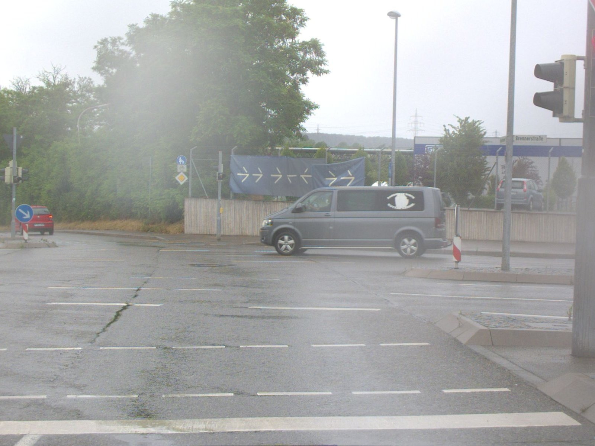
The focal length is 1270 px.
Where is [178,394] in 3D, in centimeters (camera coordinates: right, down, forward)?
(-91, 131, 975)

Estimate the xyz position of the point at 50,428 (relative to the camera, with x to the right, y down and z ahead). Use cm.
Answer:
(-162, 133, 831)

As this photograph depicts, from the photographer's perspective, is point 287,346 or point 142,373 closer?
point 142,373

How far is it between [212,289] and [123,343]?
823 cm

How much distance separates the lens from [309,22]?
56.3 m

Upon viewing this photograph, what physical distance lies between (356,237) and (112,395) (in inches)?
996

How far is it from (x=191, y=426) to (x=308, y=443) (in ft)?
3.20

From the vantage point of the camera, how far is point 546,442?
27.7 ft

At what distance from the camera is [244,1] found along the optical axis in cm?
5442

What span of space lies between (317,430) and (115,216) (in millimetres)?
67665

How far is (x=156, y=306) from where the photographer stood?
58.7ft

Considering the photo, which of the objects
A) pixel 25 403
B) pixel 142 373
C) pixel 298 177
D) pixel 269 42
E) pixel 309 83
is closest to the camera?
pixel 25 403

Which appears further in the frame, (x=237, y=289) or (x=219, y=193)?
(x=219, y=193)

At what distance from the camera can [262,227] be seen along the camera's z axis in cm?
5012

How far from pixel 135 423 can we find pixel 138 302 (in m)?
9.94

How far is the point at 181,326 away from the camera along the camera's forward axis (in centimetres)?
1517

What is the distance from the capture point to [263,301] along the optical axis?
62.3ft

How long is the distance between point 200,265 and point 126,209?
1685 inches

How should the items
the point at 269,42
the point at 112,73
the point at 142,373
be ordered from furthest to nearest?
the point at 112,73 → the point at 269,42 → the point at 142,373

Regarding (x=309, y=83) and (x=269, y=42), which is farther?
(x=309, y=83)

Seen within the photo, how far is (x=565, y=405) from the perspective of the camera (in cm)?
855

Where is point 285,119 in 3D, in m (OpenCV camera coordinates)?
(-0.52, -4.43, 54.76)

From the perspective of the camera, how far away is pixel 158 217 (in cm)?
6257
